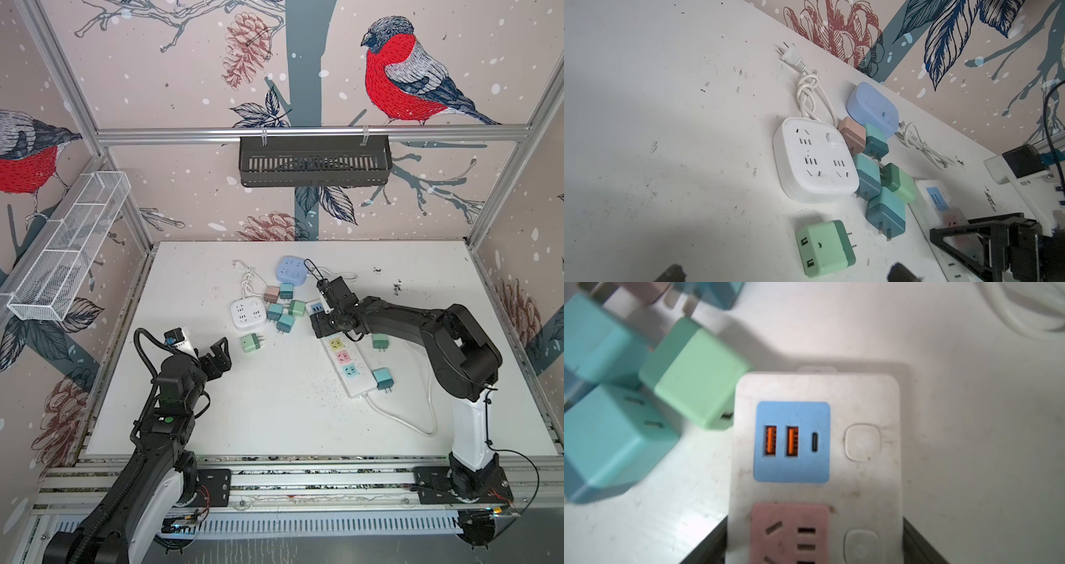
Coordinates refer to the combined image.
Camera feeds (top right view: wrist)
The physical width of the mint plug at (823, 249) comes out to 2 inches.
